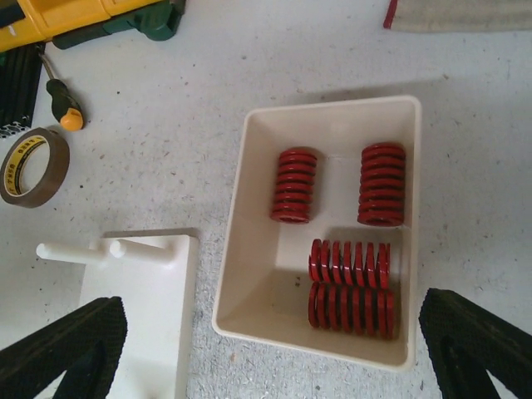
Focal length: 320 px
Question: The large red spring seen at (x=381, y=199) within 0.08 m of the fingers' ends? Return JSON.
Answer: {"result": false}

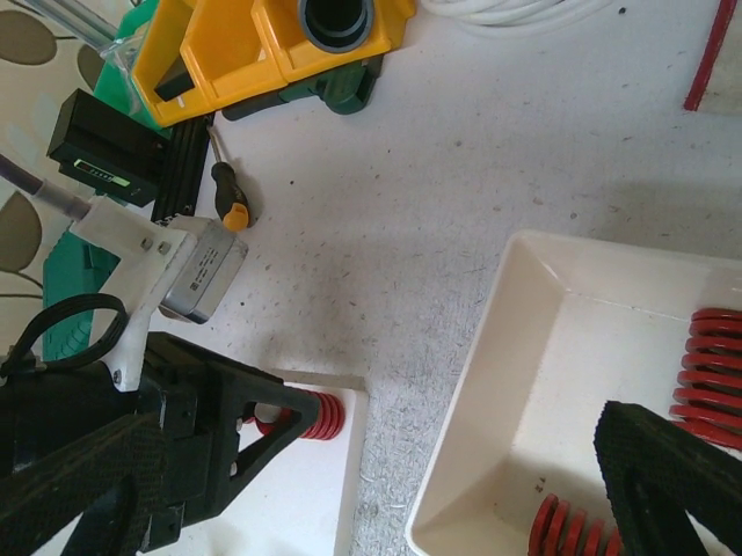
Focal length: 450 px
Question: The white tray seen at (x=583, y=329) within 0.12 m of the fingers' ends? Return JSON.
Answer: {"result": false}

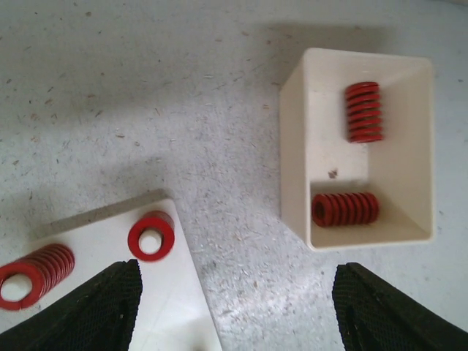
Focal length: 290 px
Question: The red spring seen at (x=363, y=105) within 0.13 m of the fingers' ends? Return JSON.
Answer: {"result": false}

